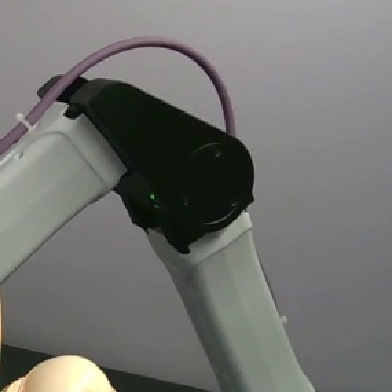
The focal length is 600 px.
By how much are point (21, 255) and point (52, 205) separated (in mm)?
34

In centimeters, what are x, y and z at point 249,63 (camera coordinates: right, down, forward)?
(6.4, -16.7, 78.6)

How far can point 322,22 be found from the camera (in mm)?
769

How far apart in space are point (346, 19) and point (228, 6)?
0.138m

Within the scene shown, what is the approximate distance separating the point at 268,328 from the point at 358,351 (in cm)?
43.6

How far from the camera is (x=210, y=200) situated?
367 mm

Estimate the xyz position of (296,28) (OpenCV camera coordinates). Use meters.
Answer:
(0.118, -0.206, 0.773)

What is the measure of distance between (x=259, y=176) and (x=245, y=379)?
399 mm

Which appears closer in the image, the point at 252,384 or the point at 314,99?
the point at 252,384

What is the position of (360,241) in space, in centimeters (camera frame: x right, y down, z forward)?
(19.8, 5.6, 81.3)

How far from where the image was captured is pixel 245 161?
0.374 m

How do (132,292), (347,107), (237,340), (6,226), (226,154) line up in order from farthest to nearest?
(132,292), (347,107), (237,340), (226,154), (6,226)

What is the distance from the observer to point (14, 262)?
33.1cm

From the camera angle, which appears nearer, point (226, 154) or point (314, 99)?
point (226, 154)

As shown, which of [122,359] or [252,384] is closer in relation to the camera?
[252,384]

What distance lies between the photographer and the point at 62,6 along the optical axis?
79.4 cm

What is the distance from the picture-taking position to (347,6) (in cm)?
76.3

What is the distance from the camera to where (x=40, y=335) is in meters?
0.873

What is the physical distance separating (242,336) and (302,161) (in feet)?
1.335

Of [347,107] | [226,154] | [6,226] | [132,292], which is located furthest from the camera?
[132,292]

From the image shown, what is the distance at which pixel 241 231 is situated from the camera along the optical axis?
1.316ft

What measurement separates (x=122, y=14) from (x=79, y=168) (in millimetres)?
508

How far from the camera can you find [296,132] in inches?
31.35
